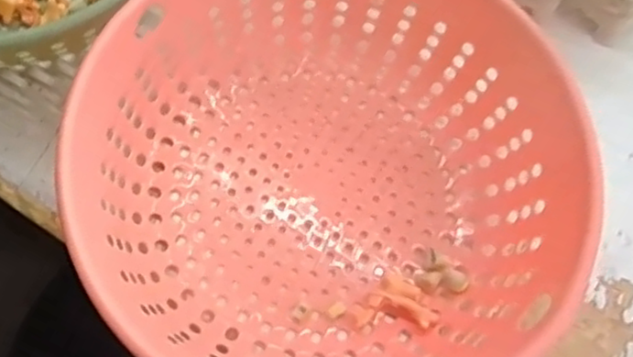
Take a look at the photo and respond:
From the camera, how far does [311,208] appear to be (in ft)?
1.191

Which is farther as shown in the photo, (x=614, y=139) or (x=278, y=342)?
(x=614, y=139)

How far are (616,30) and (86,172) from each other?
31.1cm

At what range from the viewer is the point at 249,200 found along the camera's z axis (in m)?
0.361

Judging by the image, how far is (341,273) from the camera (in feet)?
1.158

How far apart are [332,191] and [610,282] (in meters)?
0.147

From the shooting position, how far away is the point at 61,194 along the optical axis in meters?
0.282

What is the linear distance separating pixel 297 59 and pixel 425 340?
0.168 metres

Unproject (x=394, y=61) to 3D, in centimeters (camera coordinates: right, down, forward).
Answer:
(4.3, -6.7, 38.9)

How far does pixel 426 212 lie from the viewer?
0.369 m

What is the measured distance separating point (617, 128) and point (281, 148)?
188 mm

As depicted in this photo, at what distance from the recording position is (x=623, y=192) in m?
0.389

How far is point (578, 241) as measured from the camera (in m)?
0.301

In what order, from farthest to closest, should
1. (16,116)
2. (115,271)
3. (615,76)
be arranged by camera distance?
(615,76) → (16,116) → (115,271)

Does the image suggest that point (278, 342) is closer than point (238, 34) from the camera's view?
Yes

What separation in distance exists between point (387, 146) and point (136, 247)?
0.148m

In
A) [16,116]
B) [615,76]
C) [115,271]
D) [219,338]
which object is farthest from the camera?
[615,76]

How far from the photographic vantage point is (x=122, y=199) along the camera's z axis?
332 millimetres

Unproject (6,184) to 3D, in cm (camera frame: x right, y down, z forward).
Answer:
(-16.9, 0.4, 35.3)

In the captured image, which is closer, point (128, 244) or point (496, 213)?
point (128, 244)

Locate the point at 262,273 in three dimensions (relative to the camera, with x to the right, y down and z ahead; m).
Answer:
(-0.029, 0.048, 0.349)

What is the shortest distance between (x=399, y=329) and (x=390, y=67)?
144 mm

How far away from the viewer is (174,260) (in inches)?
13.61
